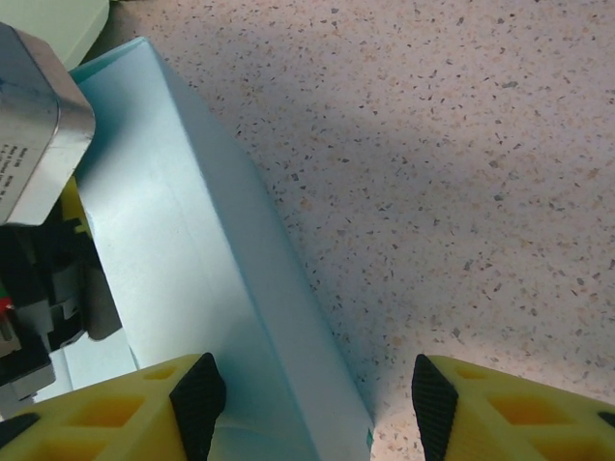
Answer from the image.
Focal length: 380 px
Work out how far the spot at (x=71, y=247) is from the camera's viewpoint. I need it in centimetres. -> 13.3 centimetres.
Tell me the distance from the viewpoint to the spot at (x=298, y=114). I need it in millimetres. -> 214 millimetres.
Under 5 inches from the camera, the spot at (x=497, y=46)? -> No.
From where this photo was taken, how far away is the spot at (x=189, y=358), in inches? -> 3.4 inches.
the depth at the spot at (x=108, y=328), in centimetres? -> 16.3 centimetres.
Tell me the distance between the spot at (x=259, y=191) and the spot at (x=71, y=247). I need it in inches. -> 3.4 inches.
